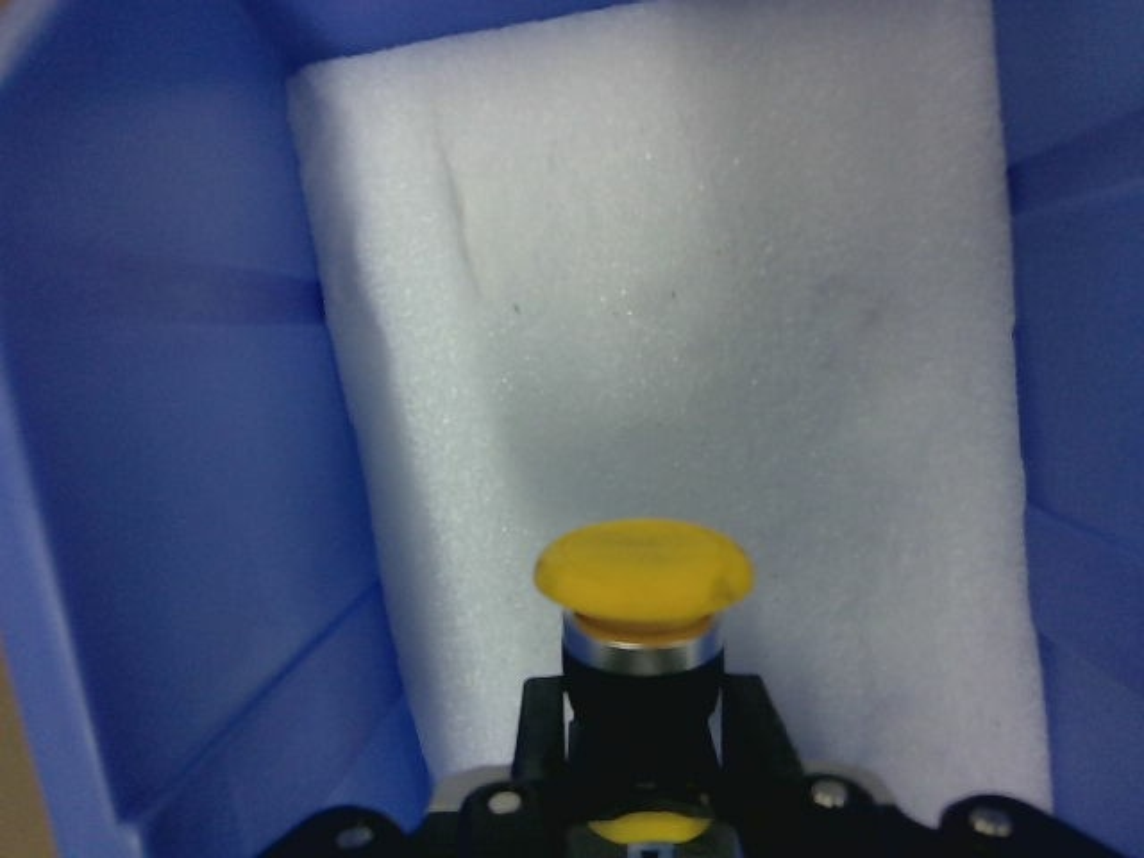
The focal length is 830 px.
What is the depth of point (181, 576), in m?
0.144
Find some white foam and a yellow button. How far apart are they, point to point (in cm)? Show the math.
White foam: at (665, 258), depth ≈ 20.7 cm
Yellow button: at (637, 572), depth ≈ 14.4 cm
Offset across the image ≈ 6.9 cm
Depth offset = 20.7 − 14.4 = 6.3 cm
Total distance = √(offset across the image² + depth offset²) = √(6.9² + 6.3²) = 9.3 cm
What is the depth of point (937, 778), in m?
0.219
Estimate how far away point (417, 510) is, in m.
0.219
